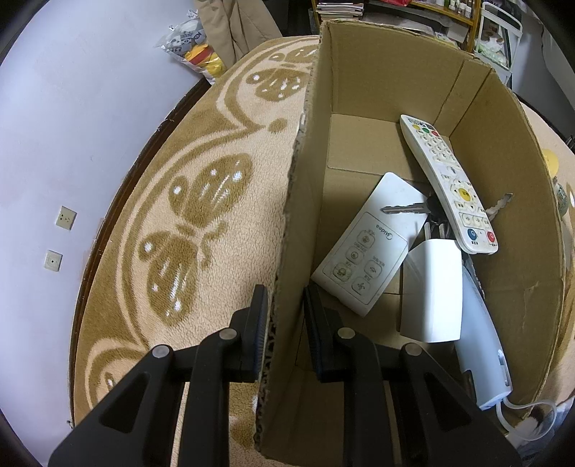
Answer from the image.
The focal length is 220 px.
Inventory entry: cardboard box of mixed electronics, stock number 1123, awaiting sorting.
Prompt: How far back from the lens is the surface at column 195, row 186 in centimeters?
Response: Maybe 23.5 centimeters.

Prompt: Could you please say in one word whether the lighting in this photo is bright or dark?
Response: Bright

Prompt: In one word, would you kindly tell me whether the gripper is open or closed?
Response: Open

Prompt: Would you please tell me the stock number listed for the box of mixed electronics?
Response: The stock number listed is 1123.

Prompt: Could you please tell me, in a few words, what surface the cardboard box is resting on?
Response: A tan and brown patterned fabric

